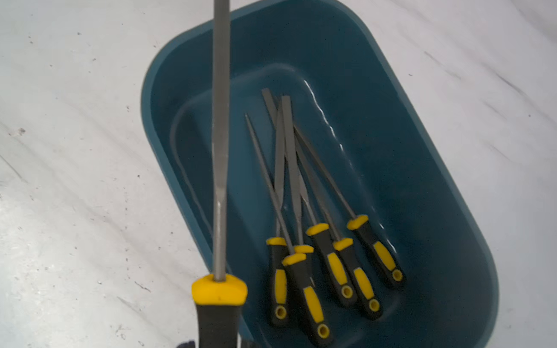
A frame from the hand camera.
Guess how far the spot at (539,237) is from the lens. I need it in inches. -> 12.9
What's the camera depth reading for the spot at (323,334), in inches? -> 8.2
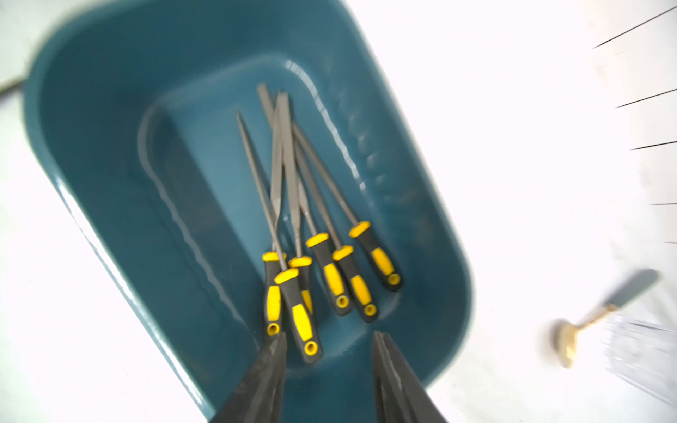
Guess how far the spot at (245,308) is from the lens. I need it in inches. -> 7.0
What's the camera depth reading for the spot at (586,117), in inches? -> 11.0
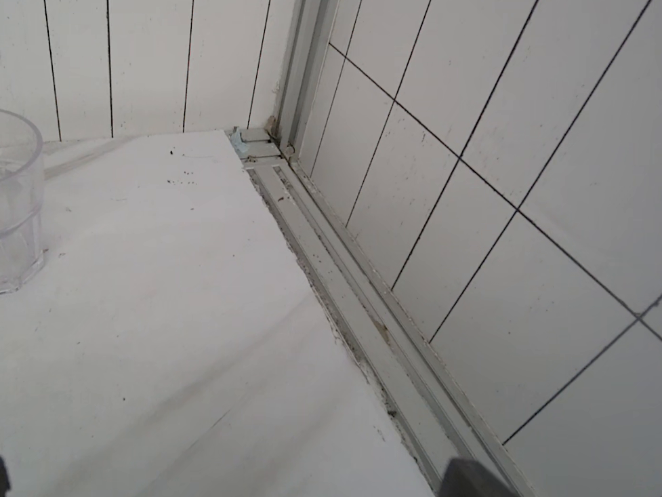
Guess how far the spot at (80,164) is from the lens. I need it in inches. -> 14.9
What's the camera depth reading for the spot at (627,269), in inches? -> 11.4
